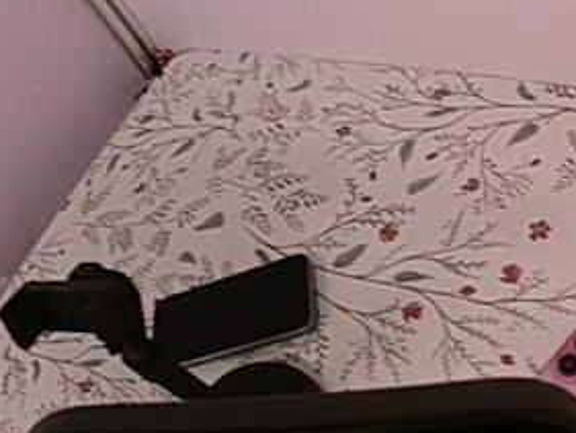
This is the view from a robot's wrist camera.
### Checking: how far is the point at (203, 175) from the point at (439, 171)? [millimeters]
236mm

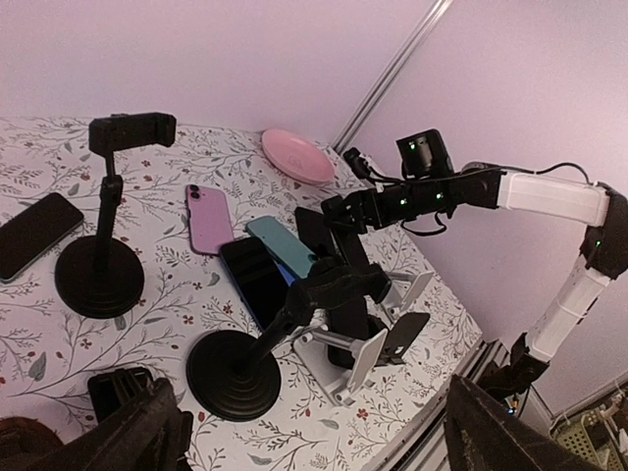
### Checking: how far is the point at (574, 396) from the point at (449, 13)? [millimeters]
1069mm

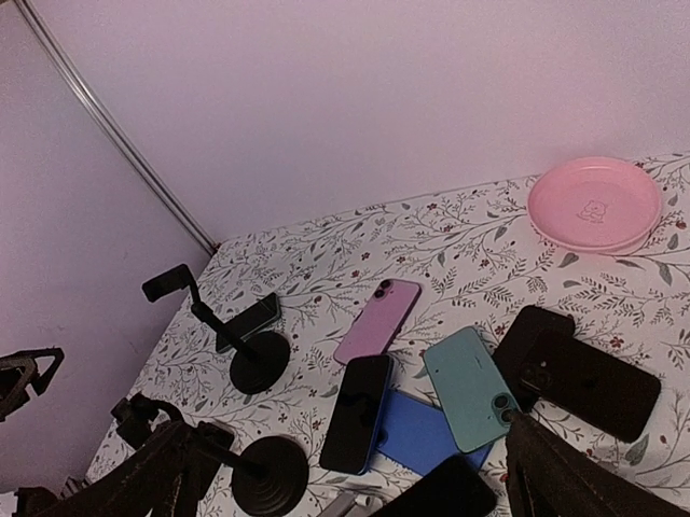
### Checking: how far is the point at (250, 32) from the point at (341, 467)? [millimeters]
644mm

